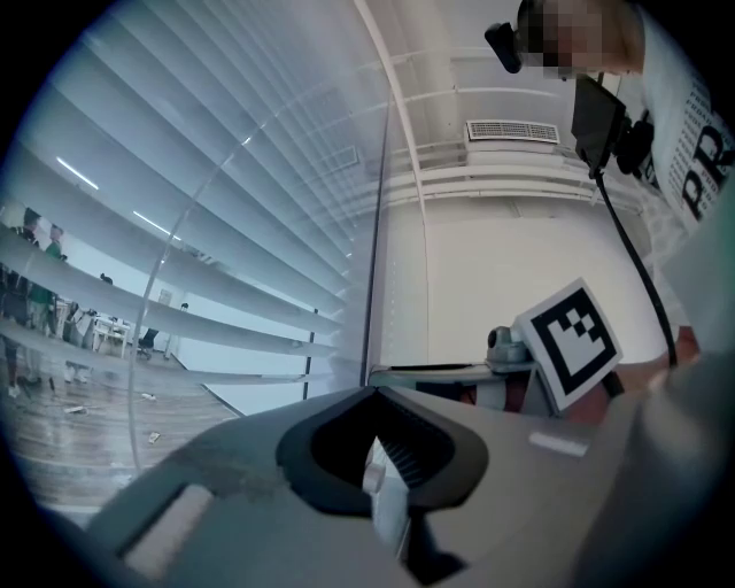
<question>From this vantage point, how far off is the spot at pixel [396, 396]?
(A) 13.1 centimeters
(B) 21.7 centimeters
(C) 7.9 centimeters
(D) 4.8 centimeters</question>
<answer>C</answer>
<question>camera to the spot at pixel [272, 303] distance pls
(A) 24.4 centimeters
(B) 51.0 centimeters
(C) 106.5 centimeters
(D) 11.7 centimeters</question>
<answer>D</answer>
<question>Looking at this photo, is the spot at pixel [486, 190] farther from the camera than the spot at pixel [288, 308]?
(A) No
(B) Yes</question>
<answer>B</answer>
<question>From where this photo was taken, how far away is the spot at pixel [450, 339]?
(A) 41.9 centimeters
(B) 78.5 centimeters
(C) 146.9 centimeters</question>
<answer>C</answer>
